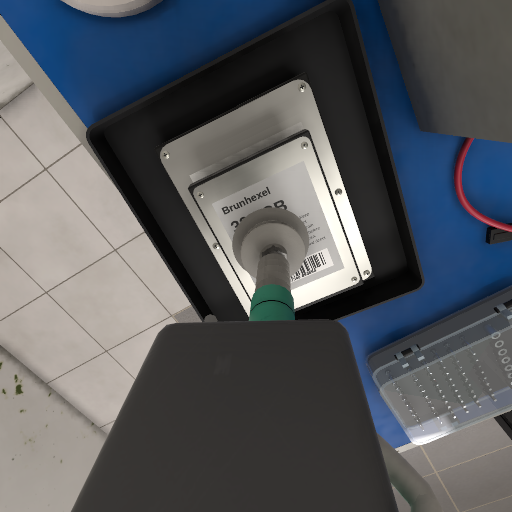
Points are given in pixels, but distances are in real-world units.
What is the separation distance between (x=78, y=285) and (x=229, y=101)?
1033mm

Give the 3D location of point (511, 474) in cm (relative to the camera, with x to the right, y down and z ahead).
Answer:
(122.5, 104.8, 154.8)

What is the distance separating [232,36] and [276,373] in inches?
8.53

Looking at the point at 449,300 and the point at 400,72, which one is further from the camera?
the point at 449,300

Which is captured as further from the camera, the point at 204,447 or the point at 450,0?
the point at 450,0

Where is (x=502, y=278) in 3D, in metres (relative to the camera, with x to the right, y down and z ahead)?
(0.210, 0.019, 0.276)

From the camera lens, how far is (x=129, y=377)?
48.20 inches

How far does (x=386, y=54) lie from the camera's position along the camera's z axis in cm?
20.4

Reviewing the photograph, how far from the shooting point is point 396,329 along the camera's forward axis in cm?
29.5

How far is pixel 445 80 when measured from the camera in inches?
6.68

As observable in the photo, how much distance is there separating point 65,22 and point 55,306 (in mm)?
1098

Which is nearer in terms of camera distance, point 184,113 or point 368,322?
point 184,113

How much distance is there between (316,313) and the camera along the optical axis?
0.899 ft

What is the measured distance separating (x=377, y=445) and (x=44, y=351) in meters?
1.405

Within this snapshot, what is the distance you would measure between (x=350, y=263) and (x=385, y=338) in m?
0.141

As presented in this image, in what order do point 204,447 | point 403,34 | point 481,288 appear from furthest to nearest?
point 481,288, point 403,34, point 204,447

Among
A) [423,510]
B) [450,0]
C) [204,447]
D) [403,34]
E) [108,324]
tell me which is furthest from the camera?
[108,324]

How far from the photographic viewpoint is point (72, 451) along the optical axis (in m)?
1.187

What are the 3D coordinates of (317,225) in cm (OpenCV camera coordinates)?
(3.5, -1.7, 18.4)

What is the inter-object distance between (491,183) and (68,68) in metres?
0.302

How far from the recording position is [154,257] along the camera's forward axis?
1021mm

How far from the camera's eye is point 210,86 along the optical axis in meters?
0.207

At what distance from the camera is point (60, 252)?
1.004 m
